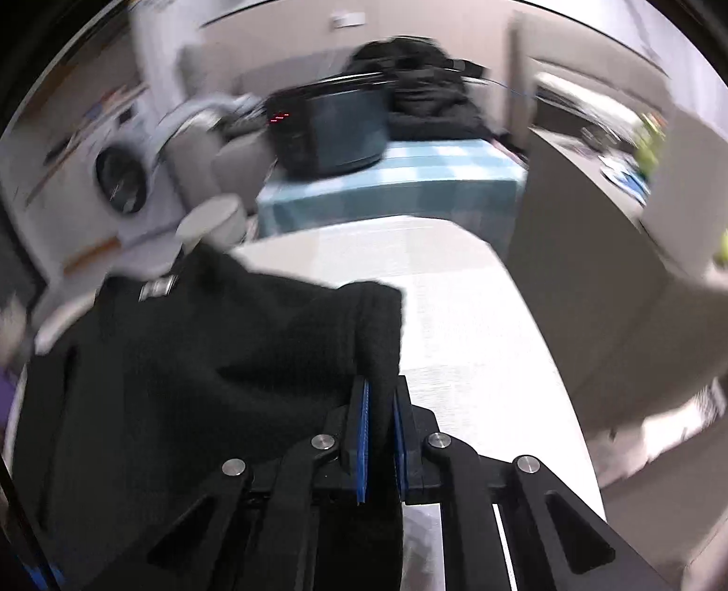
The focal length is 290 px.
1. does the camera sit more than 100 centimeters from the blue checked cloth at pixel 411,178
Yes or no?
no
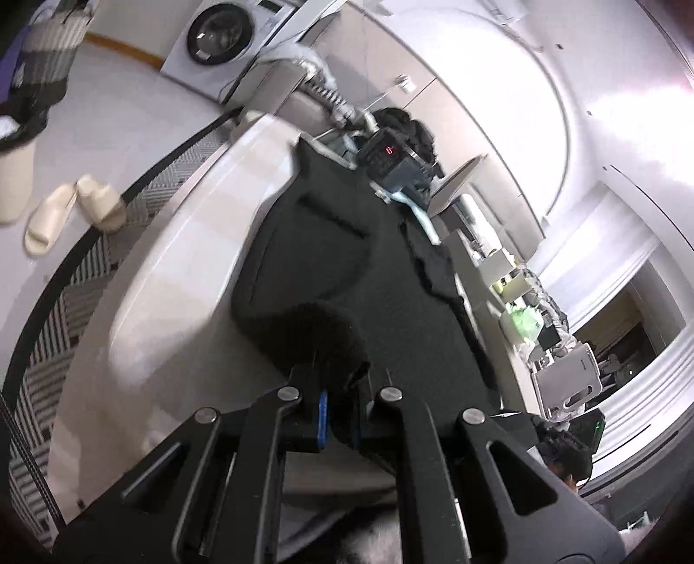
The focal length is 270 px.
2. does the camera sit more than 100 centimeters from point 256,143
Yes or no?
no
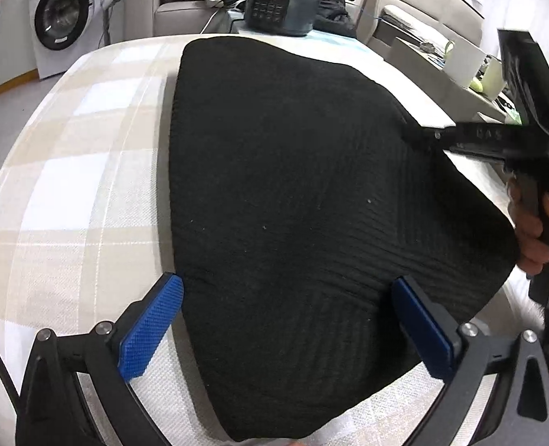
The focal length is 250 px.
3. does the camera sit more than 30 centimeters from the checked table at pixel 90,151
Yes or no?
no
